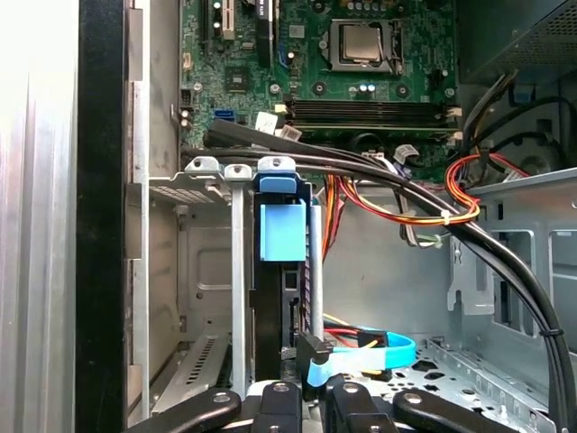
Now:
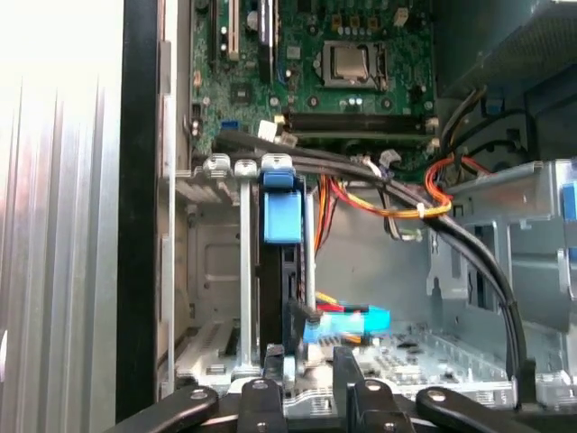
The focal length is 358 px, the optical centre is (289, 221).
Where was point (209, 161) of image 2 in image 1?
[193, 165]
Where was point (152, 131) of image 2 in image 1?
[118, 125]
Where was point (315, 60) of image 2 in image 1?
[321, 41]
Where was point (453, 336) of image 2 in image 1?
[474, 354]
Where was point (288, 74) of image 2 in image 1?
[290, 56]
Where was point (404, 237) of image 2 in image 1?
[422, 244]
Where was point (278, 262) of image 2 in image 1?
[278, 287]
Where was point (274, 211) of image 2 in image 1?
[272, 224]
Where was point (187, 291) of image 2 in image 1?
[176, 304]
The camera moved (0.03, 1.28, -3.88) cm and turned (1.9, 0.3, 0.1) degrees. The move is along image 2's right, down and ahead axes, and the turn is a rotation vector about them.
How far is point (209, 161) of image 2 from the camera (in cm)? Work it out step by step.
Match in image 1: (193, 165)
Lens distortion: small
With the camera's turn undone = (193, 165) rotated by (-1.9, -0.3, -0.1) degrees = (191, 177)
Disparity in x = 191 - 209 = -18 px
Pixels from centre = 191 - 289 = -98 px
Depth = (focal length * move right - pixels from centre * move ahead) / disparity = (358 * 0.03 - (-98) * (-3.88)) / (-18) = (10.74 - 380.24) / (-18) = -369.5 / (-18) = 20.5 cm
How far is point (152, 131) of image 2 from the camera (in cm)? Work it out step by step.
Match in image 1: (118, 125)
Lens distortion: small
With the camera's turn undone = (118, 125) rotated by (-1.9, -0.3, -0.1) degrees = (117, 138)
Disparity in x = 117 - 152 = -35 px
Pixels from centre = 117 - 289 = -172 px
Depth = (focal length * move right - pixels from centre * move ahead) / disparity = (358 * 0.03 - (-172) * (-3.88)) / (-35) = (10.74 - 667.36) / (-35) = -656.62 / (-35) = 18.8 cm
